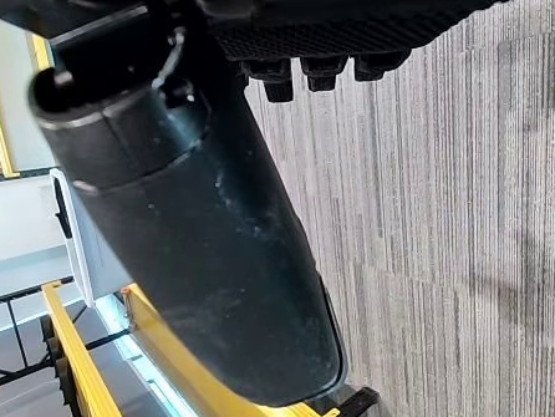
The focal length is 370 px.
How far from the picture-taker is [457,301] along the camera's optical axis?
77.5 cm

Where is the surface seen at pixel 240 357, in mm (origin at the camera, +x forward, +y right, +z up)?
(92, -9, -35)

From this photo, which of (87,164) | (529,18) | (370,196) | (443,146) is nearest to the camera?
(87,164)

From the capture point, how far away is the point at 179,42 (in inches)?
2.37

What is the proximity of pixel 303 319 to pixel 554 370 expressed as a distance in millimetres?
774

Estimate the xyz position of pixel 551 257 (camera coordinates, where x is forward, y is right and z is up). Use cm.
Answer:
(61.6, 44.5, -7.7)

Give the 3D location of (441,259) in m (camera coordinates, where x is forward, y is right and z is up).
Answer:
(0.783, 0.336, -0.102)

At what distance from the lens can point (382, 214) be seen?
2.888 ft

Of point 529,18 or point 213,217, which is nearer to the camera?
point 213,217

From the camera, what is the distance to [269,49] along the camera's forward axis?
6.8 centimetres

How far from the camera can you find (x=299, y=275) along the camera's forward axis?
91 mm

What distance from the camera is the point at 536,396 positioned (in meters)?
0.69

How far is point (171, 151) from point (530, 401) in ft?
2.88

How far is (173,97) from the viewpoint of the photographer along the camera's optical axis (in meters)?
0.06

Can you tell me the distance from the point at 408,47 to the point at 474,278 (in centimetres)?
77.1

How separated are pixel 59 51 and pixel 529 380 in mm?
872

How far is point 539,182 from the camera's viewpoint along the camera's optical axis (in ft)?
1.97

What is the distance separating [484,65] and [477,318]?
475mm

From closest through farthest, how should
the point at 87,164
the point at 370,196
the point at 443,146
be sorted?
the point at 87,164 → the point at 443,146 → the point at 370,196

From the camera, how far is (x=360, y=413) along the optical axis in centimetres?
104.2

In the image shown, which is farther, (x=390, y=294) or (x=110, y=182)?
(x=390, y=294)

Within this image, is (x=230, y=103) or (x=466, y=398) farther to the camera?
(x=466, y=398)

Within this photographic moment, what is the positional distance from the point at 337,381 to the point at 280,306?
3.3 centimetres
